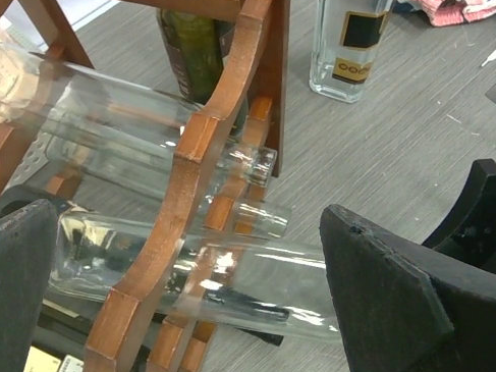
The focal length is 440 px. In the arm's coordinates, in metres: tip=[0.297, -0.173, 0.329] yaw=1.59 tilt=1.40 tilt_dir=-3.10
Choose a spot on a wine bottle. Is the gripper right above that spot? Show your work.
Wine bottle: pixel (55, 364)
Spot straight below the gripper: (230, 310)
Error right in the picture ≈ -0.148 m
Error up in the picture ≈ -0.025 m
Picture right, in the arm's axes = (cos(yaw), sin(yaw)) = (cos(1.59), sin(1.59)) = (-0.019, 1.000)
Picture up, in the arm's axes = (-sin(yaw), cos(yaw)) = (-1.000, -0.019)
Move = error right × picture right + error up × picture up = -0.148 × (-0.019, 1.000) + (-0.025) × (-1.000, -0.019) = (0.028, -0.148) m
Goal = tip + move = (0.297, -0.173) + (0.028, -0.148) = (0.325, -0.321) m
Length of the move = √(0.028² + (-0.148)²) = 0.151 m
Lined up (within 0.02 m)? 0.151 ≥ 0.02, so no
